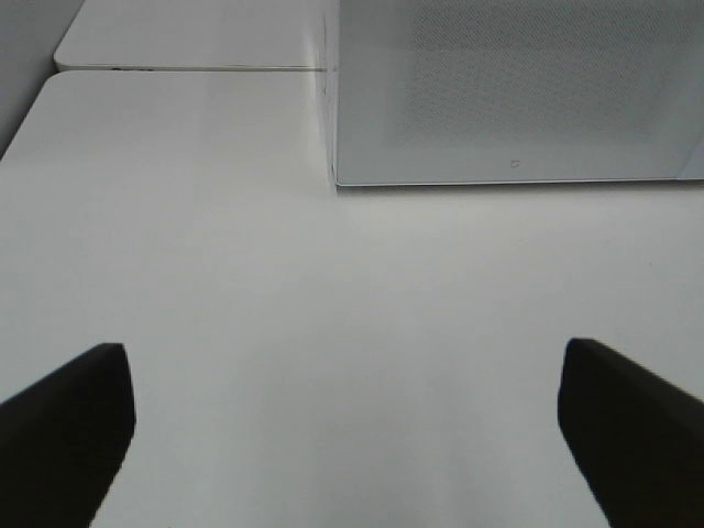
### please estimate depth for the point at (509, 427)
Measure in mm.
Maybe 354 millimetres.

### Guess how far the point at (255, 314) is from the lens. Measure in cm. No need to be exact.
Somewhere near 41 centimetres.

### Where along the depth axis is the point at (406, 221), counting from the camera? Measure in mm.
477 millimetres or so.

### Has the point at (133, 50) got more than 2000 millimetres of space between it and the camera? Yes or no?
no

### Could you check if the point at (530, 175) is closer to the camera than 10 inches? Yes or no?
no

